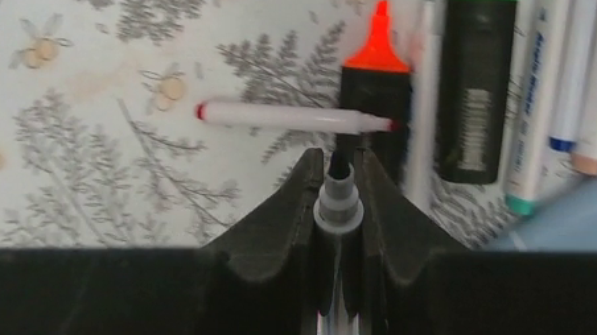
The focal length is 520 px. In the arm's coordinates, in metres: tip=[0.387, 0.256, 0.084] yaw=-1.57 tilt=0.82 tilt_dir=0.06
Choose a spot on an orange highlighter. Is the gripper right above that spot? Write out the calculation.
Orange highlighter: pixel (375, 87)
Where the gripper would land: (340, 160)
Error right in the image: about 0.010 m
Error up in the image: about 0.019 m
Image right, in the arm's axes = (cos(yaw), sin(yaw)) = (cos(-1.57), sin(-1.57)) = (0.001, -1.000)
Image up, in the arm's axes = (-sin(yaw), cos(yaw)) = (1.000, 0.001)
Move = error right * image right + error up * image up = 0.010 * (0.001, -1.000) + 0.019 * (1.000, 0.001) = (0.019, -0.010) m
Target = tip + move = (0.387, 0.256) + (0.019, -0.010) = (0.406, 0.246) m
Length of the move = sqrt(0.019^2 + (-0.010)^2) = 0.021 m
Lined up (within 0.02 m)? 0.021 >= 0.02, so no
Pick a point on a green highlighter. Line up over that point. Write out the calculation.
Green highlighter: pixel (481, 9)
Where the gripper would land: (340, 160)
Error right in the image: about 0.049 m
Error up in the image: about 0.048 m
Image right, in the arm's axes = (cos(yaw), sin(yaw)) = (cos(-1.57), sin(-1.57)) = (0.001, -1.000)
Image up, in the arm's axes = (-sin(yaw), cos(yaw)) = (1.000, 0.001)
Move = error right * image right + error up * image up = 0.049 * (0.001, -1.000) + 0.048 * (1.000, 0.001) = (0.048, -0.049) m
Target = tip + move = (0.387, 0.256) + (0.048, -0.049) = (0.435, 0.207) m
Length of the move = sqrt(0.048^2 + (-0.049)^2) = 0.069 m
Lined up to begin with (within 0.02 m)? 0.069 >= 0.02, so no
